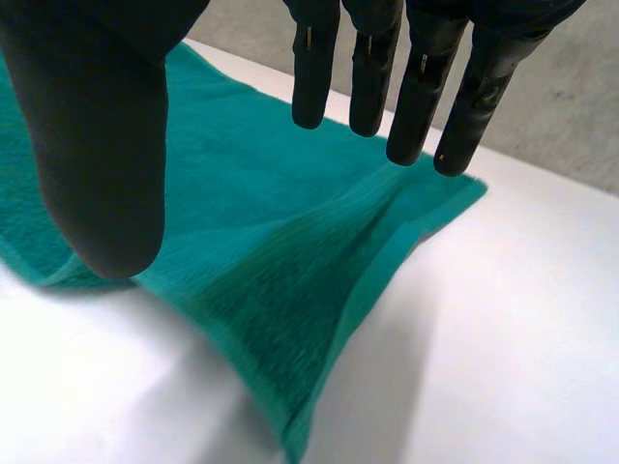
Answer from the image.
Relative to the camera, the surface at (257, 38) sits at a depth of 725 millimeters.
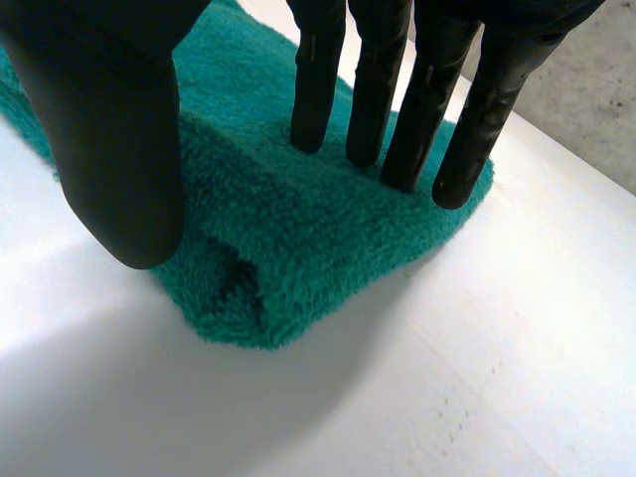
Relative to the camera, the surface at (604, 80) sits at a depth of 514 millimeters.
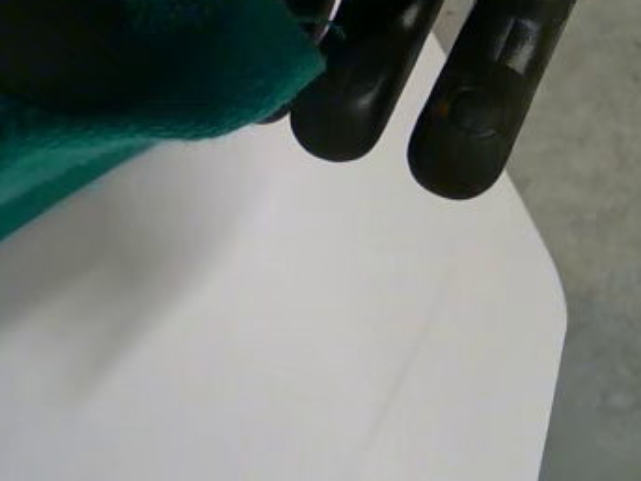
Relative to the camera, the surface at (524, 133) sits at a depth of 596 millimeters.
